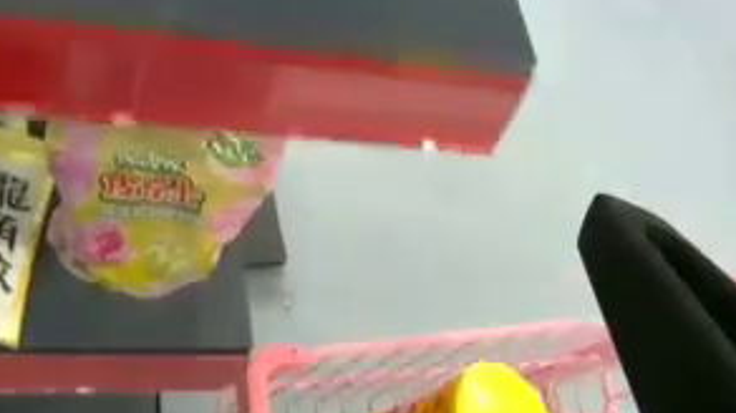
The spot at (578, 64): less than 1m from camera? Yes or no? no
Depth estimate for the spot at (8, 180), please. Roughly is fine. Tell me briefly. It's about 0.7m away.
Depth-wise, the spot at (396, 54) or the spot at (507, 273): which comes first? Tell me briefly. the spot at (396, 54)
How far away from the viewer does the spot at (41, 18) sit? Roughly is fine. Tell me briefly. The camera is 0.3m from the spot at (41, 18).
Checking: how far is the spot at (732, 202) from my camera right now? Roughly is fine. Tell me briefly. Depth: 2.0m.
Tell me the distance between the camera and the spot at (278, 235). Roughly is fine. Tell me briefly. 1.4m, roughly.
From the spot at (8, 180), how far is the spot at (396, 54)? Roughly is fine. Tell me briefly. roughly 0.4m
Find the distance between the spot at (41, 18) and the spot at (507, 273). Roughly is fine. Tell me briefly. Straight line: 1.4m.
